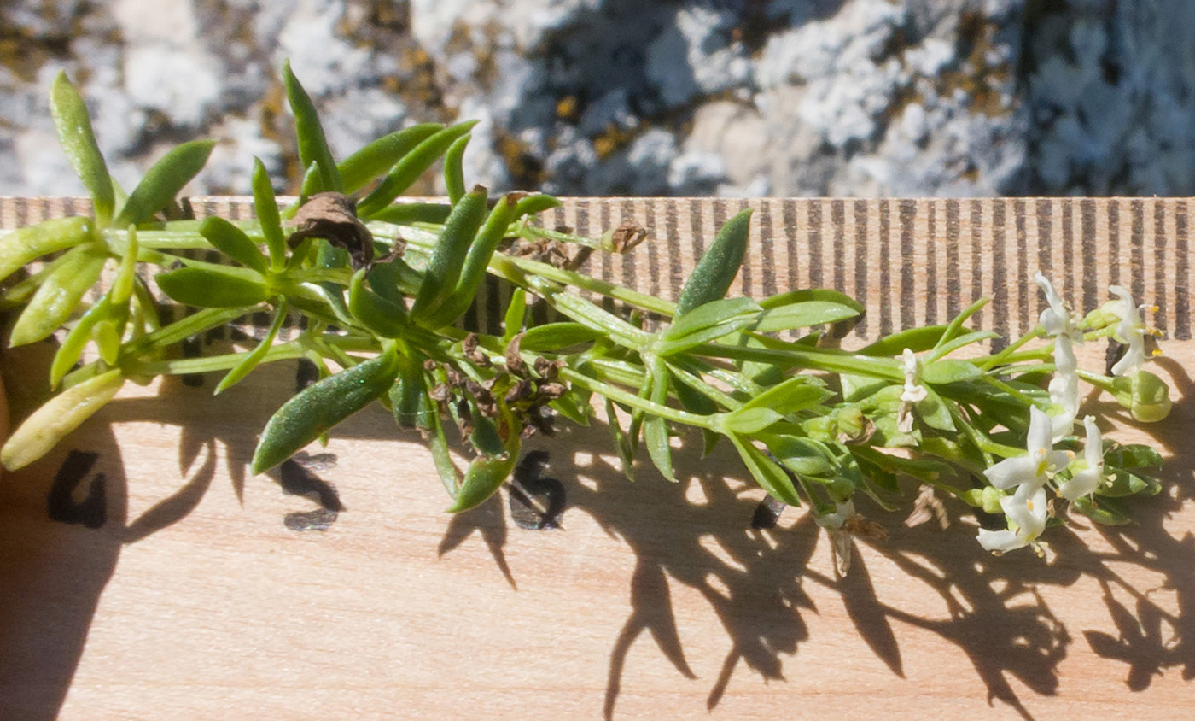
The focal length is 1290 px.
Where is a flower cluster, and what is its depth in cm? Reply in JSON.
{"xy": [1063, 419], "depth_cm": 5.3}
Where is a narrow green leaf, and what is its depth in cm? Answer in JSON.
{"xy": [81, 146], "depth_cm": 5.9}
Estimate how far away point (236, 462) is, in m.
0.065
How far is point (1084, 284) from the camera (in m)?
0.068
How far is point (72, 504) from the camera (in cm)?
6.5
